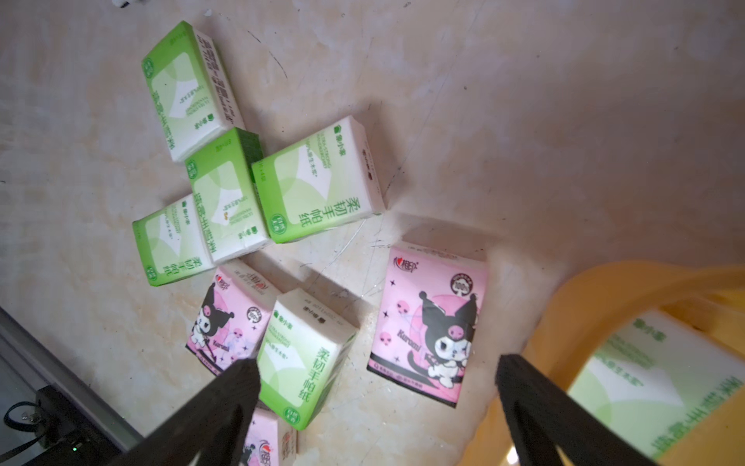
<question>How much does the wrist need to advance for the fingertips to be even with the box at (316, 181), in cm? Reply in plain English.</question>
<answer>Depth-wise, along the approach, the box at (316, 181) lies in front of the fingers by 8.6 cm.</answer>
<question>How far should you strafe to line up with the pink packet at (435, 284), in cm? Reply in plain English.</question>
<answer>The off-center distance of the pink packet at (435, 284) from the gripper centerline is 3.2 cm right.</answer>
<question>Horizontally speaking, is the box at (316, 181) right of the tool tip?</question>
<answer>no</answer>
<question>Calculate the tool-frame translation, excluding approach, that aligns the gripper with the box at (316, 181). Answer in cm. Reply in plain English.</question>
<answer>Aligning the claw with the box at (316, 181) in the tool frame takes 3.4 cm left and 4.3 cm up.</answer>
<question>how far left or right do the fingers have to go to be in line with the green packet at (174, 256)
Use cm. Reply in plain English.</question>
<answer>The side-to-side move that centers the gripper on the green packet at (174, 256) is 15.2 cm left.</answer>
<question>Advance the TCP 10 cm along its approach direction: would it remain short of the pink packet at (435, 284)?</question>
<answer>no</answer>
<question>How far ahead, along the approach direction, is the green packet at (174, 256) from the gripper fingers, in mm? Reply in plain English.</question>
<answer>Moving straight along its axis, the tool tip reaches the level of the green packet at (174, 256) after 105 mm.</answer>
